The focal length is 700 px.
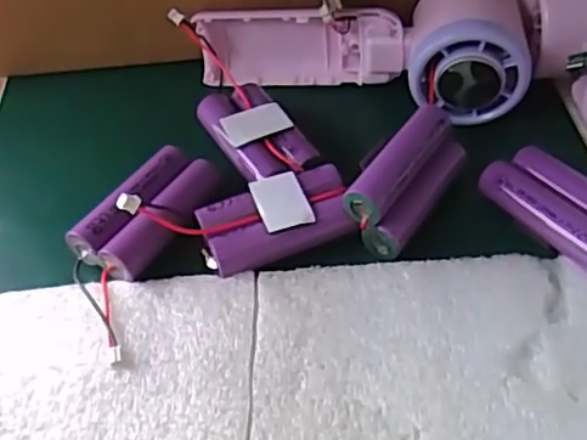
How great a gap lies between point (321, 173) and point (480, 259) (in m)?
0.078

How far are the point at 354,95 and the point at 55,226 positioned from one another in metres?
0.167

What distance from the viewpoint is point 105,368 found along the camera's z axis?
0.257 metres

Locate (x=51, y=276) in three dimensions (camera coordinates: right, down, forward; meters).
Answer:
(-0.101, 0.024, 0.293)

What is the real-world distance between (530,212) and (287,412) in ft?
0.423

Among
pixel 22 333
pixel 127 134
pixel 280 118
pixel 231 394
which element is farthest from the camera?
pixel 127 134

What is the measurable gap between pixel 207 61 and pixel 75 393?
193 millimetres

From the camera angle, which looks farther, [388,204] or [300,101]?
[300,101]

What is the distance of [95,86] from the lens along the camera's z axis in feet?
1.281

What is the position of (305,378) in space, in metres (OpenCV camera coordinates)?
(0.004, 0.057, 0.254)

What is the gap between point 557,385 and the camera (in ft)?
0.809

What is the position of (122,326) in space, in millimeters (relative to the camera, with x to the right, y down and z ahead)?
(-65, 40, 269)

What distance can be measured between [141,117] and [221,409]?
183mm

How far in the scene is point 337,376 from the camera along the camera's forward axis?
0.835 ft

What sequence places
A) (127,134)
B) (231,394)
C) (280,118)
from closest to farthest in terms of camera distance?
(231,394), (280,118), (127,134)

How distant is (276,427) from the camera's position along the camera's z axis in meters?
0.242

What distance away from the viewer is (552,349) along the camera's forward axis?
0.846 ft

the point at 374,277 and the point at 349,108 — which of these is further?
the point at 349,108

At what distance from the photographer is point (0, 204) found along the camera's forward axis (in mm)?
331

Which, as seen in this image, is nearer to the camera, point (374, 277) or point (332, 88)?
point (374, 277)

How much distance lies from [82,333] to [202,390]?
5.4cm

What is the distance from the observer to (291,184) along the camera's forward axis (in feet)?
0.994

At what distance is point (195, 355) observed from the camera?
0.260 meters
